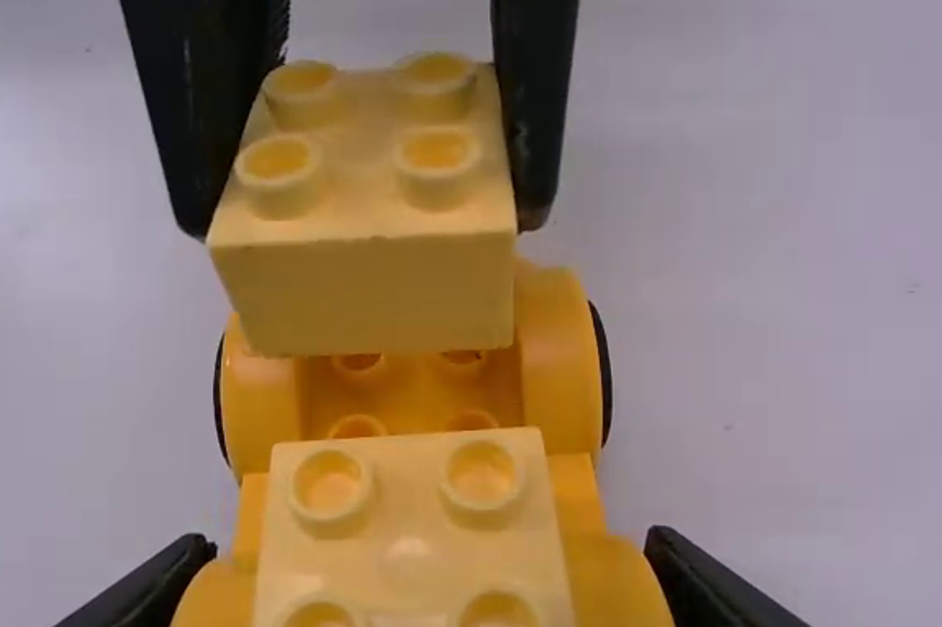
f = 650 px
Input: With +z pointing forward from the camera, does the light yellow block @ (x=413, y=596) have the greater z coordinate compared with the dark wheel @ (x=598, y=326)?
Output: No.
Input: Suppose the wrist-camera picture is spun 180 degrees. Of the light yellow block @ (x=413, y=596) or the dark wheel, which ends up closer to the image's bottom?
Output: The dark wheel.
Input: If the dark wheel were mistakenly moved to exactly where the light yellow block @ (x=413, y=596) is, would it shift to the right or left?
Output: Left.
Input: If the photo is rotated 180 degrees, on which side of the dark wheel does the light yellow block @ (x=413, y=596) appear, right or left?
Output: Right.
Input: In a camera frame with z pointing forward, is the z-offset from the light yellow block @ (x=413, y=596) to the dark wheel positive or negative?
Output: Positive.
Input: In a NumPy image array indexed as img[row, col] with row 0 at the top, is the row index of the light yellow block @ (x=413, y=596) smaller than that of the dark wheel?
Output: No.
